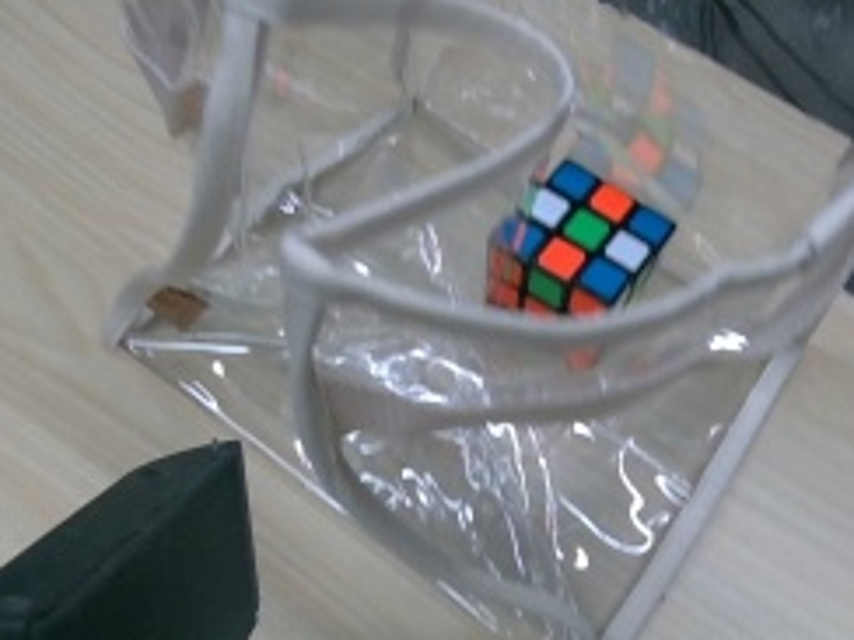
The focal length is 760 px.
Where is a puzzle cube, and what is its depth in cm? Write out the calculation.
Position in the image: (579, 246)
Edges: (537, 312), (612, 181)
Size in pixels = √((612 - 537)² + (312 - 181)²) = 151 px
Physical size ≈ 7.1 cm
Depth = focal length · physical size / size in pixels = 760 · 7.1 / 151 = 35.7 cm
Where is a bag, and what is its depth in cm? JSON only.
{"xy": [519, 442], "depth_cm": 32.0}
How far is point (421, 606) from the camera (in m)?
0.284
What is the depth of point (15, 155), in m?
0.362
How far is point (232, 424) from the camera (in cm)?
30.9
